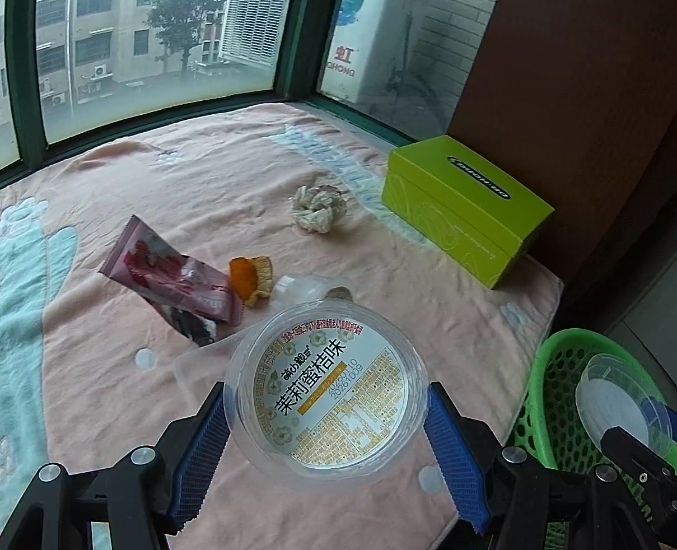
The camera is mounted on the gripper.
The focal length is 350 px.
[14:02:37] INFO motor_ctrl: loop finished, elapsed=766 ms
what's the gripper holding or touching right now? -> a clear plastic container with a printed label
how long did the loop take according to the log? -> the log says it took 766 ms.
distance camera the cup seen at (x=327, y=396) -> 11.2 centimetres or so.
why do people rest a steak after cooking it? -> resting lets the juices settle back into the meat so less runs out when you cut it.
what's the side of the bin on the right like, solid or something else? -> it's full of small holes, like a mesh.
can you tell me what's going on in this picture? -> a black and blue gripper is at a round plastic tub above a pink cloth scattered with wrappers, peel and tissue, with a green box and a green basket off to the right near some windows.
